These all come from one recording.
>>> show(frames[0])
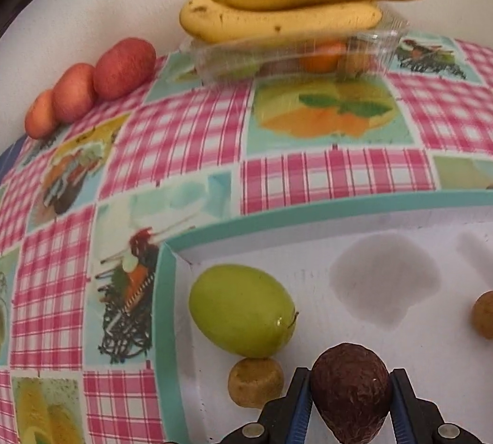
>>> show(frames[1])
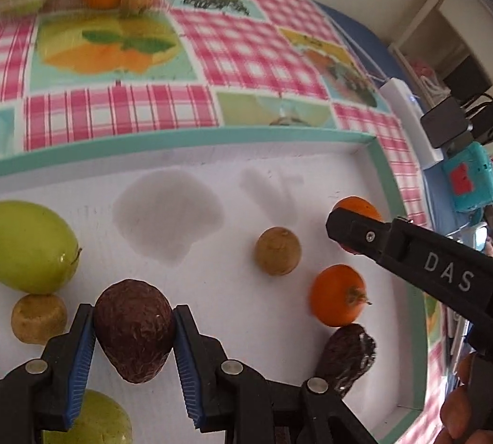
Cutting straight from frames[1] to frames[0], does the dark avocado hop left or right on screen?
right
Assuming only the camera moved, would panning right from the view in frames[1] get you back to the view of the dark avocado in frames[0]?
no
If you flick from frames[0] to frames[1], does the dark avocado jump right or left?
left
